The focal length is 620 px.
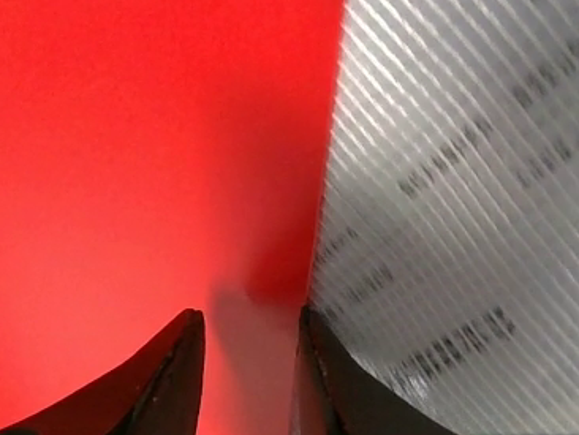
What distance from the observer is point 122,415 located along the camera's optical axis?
0.265 ft

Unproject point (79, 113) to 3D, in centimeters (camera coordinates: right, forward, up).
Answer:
(-4.8, 14.3, 2.4)

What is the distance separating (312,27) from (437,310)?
0.200 feet

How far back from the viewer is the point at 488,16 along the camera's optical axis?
101 millimetres

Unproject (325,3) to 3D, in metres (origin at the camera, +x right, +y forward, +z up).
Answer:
(0.006, 0.111, 0.037)

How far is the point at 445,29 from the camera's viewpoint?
0.104 m

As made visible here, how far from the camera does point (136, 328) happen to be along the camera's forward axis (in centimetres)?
16.7

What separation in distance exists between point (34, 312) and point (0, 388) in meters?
0.044

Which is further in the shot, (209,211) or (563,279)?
(209,211)

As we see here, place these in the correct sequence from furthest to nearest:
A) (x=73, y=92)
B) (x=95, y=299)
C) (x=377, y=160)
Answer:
(x=95, y=299) → (x=73, y=92) → (x=377, y=160)

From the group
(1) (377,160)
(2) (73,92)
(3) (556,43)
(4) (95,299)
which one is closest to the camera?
(3) (556,43)

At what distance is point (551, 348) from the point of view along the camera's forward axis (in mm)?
119

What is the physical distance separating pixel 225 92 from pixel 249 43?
1.1 centimetres

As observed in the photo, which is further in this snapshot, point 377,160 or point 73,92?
point 73,92

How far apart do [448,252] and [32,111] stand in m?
0.102

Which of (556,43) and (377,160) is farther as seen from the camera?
(377,160)

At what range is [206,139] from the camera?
0.431 feet

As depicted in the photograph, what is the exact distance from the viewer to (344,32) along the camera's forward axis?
0.370 feet

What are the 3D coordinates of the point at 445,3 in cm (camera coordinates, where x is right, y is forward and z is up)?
(2.5, 10.3, 3.5)

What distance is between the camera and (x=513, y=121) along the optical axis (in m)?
0.105

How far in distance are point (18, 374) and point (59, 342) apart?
2.9cm

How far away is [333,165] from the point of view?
124 mm

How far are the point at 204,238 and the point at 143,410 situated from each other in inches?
2.48
